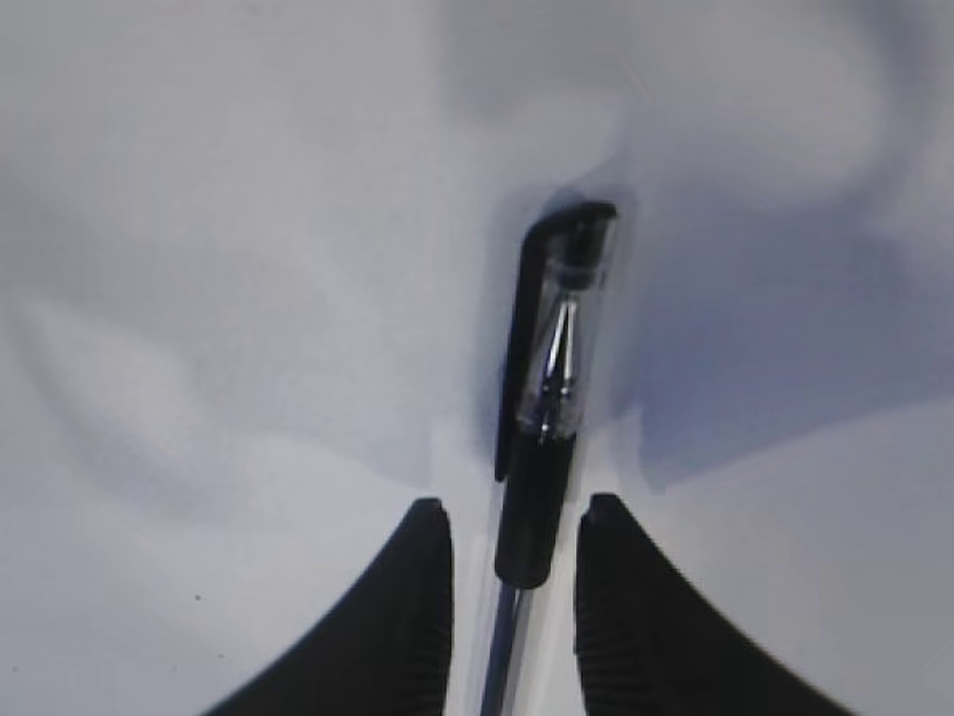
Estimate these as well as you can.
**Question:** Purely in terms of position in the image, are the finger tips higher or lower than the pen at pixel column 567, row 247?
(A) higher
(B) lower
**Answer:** (B)

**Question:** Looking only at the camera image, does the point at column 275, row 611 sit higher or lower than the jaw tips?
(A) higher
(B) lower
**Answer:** (B)

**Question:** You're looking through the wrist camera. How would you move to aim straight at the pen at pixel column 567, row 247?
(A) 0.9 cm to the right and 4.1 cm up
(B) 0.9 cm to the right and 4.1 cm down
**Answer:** (A)

